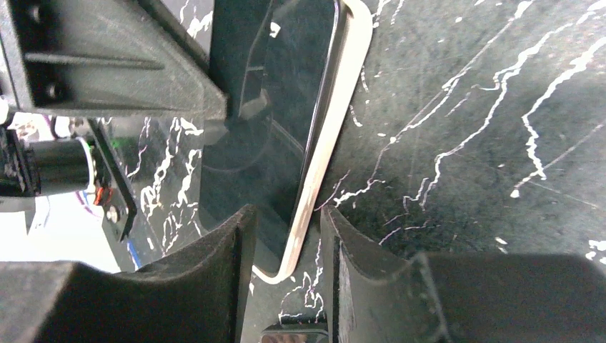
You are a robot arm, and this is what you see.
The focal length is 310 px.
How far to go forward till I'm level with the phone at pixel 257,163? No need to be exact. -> 1in
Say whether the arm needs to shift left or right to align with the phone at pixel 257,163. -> Left
